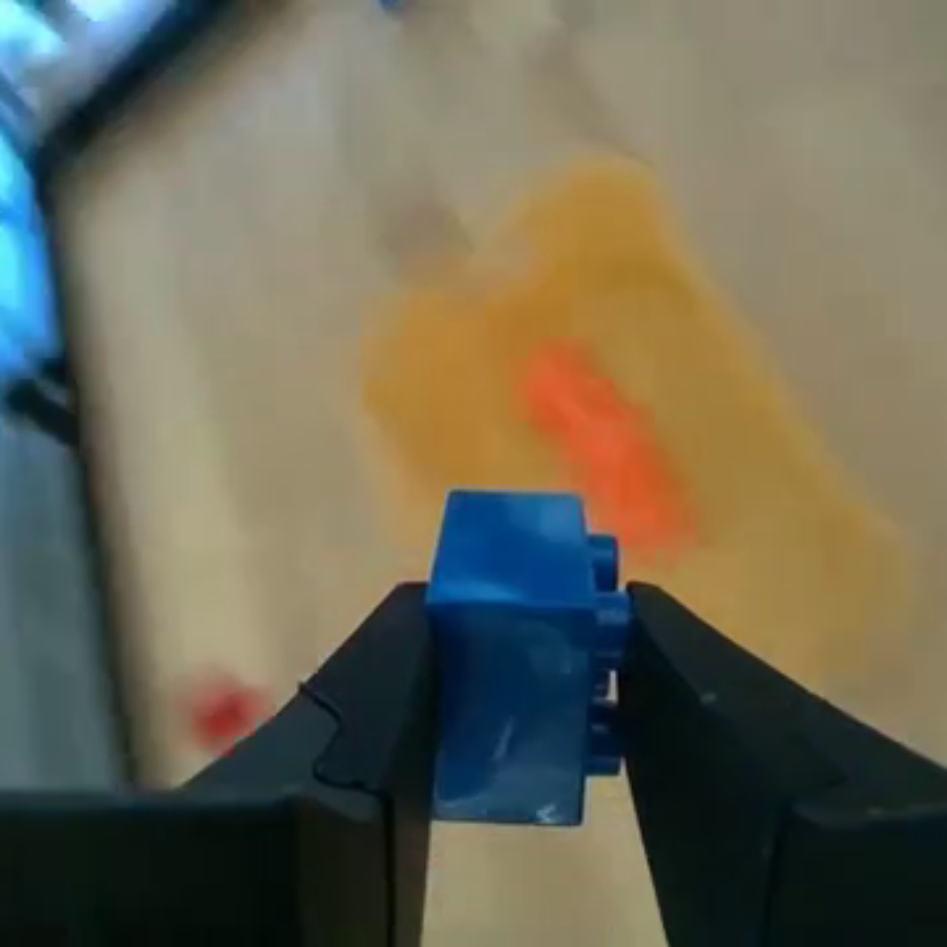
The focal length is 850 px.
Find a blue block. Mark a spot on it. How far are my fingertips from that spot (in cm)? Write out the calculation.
Where the fingertips would meet: pixel (530, 630), depth: about 11.0 cm
Blue block: pixel (519, 656), depth: about 9.5 cm
Ahead = object depth - fingertip depth = 9.5 - 11.0 = -1.5 cm
Right of the fingertips: about -0.3 cm
Down from the fingertips: about 0.0 cm
Straight-line distance = sqrt(ahead^2 + right^2 + down^2) = sqrt((-1.5)^2 + (-0.3)^2 + 0.0^2) = 1.5 cm
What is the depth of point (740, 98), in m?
0.381
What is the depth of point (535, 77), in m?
0.448
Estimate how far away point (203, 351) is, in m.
0.560
